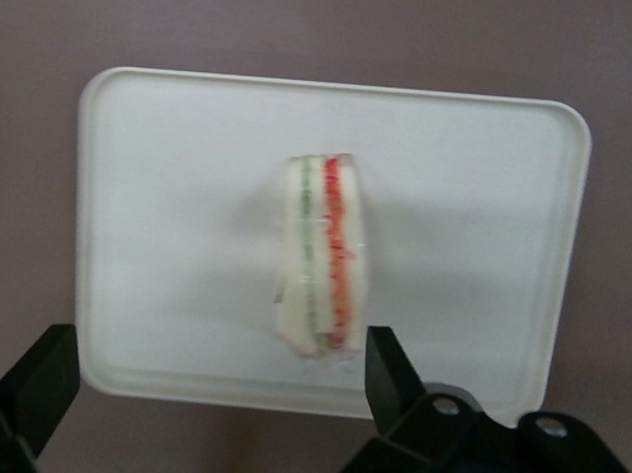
Tell me how wide the tray @ (170, 218) is. No need to be exact.
=> About 27 cm.
For my lab report, what is the width of the sandwich @ (325, 252)? No need to be exact.
=> About 6 cm.
Tell me the actual length of the tray @ (170, 218). No need to be exact.
=> About 39 cm.
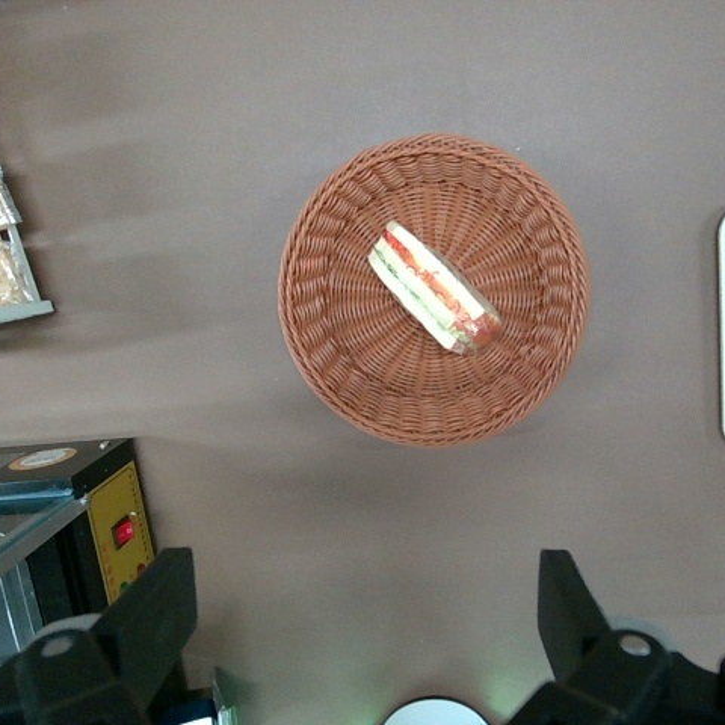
Tell me how wide the basket @ (337, 355) is. No need to be exact.
=> About 29 cm.
